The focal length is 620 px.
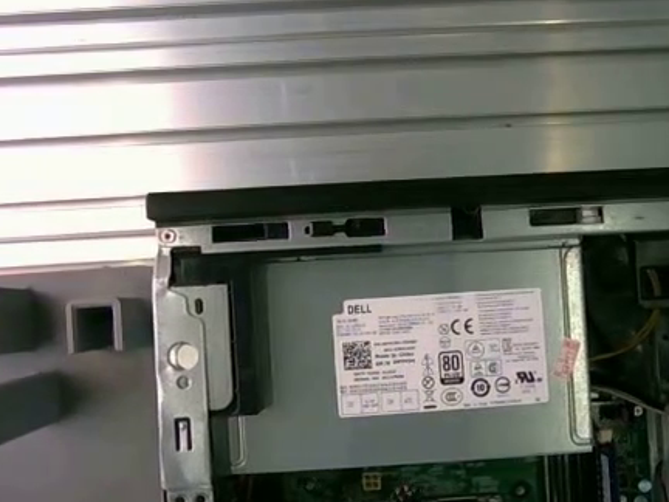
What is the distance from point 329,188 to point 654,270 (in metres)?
0.128

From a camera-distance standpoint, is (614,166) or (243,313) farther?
(614,166)

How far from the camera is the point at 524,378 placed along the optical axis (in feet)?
0.726

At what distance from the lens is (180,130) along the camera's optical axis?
0.388m

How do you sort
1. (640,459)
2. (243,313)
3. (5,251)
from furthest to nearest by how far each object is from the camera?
(5,251) → (640,459) → (243,313)

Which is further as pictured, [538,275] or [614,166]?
[614,166]

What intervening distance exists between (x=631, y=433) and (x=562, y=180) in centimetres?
21.7

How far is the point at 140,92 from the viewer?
1.280ft

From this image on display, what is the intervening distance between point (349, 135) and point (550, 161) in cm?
12.9

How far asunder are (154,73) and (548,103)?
0.820 ft

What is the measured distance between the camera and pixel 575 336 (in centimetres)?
22.3

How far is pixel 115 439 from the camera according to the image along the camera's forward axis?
1.199 ft

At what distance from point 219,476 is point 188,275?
2.82 inches

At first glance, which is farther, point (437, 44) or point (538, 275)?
point (437, 44)

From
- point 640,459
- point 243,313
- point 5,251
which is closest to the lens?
point 243,313

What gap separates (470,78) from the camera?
39.5cm

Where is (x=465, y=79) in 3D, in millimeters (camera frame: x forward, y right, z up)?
(395, 83, 108)

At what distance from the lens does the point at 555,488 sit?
1.156 feet

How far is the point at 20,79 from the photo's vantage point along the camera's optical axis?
1.283 feet

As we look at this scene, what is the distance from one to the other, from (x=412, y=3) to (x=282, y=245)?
0.249 metres

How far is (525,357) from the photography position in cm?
22.2

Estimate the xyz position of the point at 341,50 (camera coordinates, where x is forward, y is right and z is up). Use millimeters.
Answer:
(395, 5, 126)

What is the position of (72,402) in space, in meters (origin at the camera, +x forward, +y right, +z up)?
(0.367, -0.159, -0.091)
